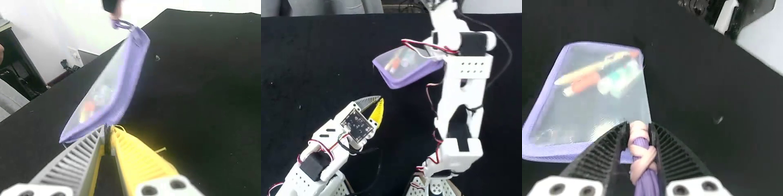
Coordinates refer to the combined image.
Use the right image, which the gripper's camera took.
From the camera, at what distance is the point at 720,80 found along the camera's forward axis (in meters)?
0.372

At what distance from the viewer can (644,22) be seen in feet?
1.120

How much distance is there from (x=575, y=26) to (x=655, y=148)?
274 millimetres

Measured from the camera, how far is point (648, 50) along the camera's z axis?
0.339 meters

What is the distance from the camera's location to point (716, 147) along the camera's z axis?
35.3cm

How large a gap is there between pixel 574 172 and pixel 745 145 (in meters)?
0.370

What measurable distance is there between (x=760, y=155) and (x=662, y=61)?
0.276 m

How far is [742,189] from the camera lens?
35.8 cm

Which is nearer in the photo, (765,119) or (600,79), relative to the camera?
(600,79)

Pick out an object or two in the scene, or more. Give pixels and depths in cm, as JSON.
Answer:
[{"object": "pens", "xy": [596, 75], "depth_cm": 24.4}]

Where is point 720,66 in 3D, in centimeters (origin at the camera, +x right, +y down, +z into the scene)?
(14.2, -6.1, 37.5)

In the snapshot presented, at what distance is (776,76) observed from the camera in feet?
1.343

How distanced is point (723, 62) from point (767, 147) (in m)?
0.198

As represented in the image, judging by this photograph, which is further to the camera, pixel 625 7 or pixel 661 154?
pixel 625 7

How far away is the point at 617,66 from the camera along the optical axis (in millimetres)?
255

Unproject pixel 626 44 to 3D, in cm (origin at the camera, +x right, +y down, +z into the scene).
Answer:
(-4.2, -9.2, 32.9)

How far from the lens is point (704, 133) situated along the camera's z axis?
1.149 feet

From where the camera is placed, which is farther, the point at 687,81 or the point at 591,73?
the point at 687,81
